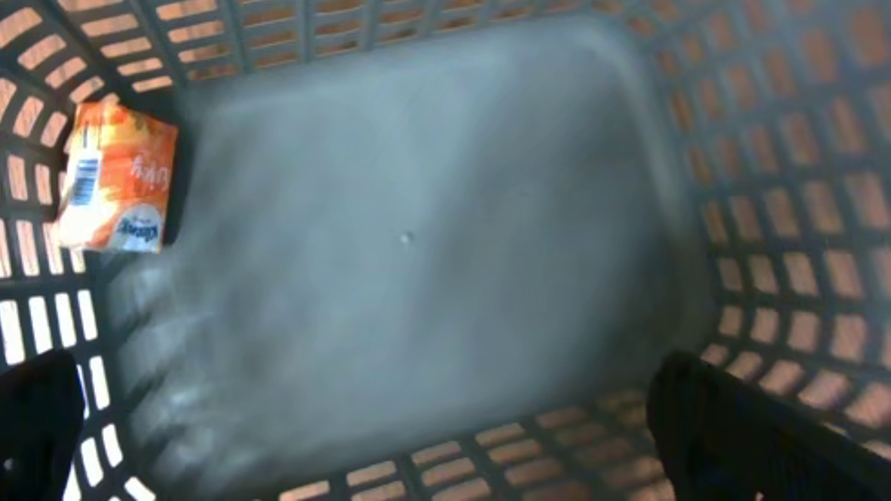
Input: What's the grasp width for the orange box? In inches, please. Format: JSON
Output: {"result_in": 2.0}
Input: How long does the orange box measure from end to end? In inches, please. Format: JSON
Output: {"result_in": 2.9}
Input: how far is it the barcode at (91, 164) to the orange box at (115, 193)
In inches, please. Format: JSON
Output: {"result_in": 0.7}
